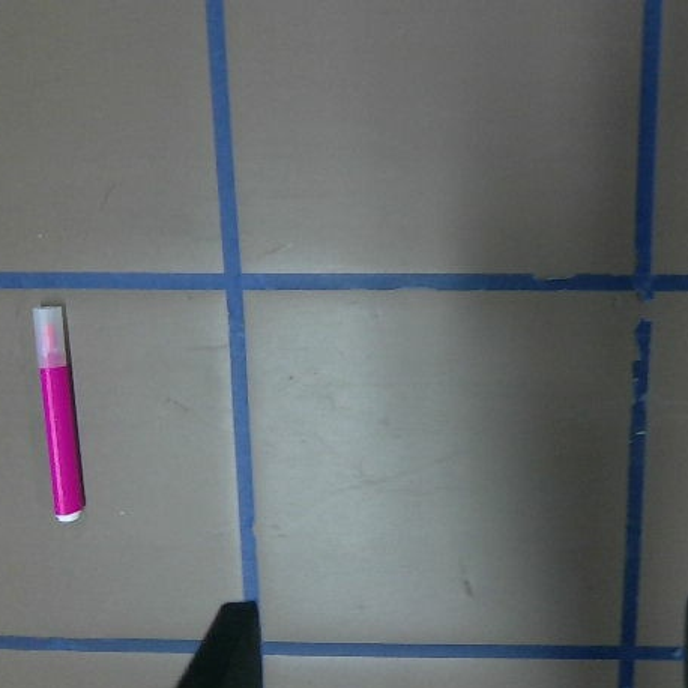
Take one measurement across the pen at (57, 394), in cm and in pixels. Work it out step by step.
Physical span ≈ 13.3 cm
Edges: (47, 304), (71, 520)
Apparent span = √((71 − 47)² + (520 − 304)²) = 217 px
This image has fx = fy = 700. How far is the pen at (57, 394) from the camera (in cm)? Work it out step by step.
Distance = focal length × physical span ÷ apparent span = 700 × 13.3 ÷ 217 = 42.9 cm
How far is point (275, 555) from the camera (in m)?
0.44
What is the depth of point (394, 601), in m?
0.45
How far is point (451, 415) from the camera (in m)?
0.42
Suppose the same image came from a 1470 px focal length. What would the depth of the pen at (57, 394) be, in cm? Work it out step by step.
Distance = focal length × physical span ÷ apparent span = 1470 × 13.3 ÷ 217 = 90.1 cm
